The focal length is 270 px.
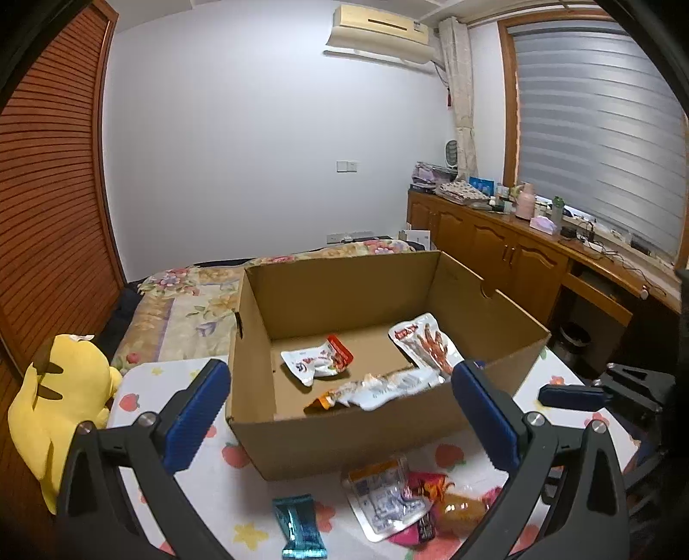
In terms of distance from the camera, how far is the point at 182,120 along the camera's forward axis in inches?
53.38

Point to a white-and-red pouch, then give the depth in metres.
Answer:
(316, 361), 0.337 metres

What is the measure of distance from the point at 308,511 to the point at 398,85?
250.5cm

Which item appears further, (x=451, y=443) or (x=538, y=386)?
(x=538, y=386)

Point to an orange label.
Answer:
(380,496)

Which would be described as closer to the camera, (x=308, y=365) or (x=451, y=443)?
(x=451, y=443)

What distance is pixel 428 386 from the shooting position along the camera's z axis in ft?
0.56

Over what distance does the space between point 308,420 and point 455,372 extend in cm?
9.6

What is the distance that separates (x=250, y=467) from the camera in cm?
21.1

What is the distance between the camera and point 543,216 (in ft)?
4.02

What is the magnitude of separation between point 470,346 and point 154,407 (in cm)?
44.0

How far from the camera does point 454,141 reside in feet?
6.47

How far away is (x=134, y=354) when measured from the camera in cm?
56.3

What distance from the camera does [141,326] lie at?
69.3 centimetres

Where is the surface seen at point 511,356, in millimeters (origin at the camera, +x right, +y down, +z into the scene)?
(147, 61, 190)

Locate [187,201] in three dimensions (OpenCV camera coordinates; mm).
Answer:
(-1150, -629, 1660)

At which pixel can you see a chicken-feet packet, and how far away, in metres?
[426,340], 0.365 metres

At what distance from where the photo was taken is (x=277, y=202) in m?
1.92

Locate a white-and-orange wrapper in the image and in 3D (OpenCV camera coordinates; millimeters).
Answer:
[378,388], at (26, 72, 176)

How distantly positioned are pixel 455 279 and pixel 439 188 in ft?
5.63

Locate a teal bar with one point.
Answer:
(299, 528)

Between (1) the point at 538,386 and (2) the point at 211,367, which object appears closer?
(2) the point at 211,367

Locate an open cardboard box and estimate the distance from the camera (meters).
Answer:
(344, 435), 0.172 meters
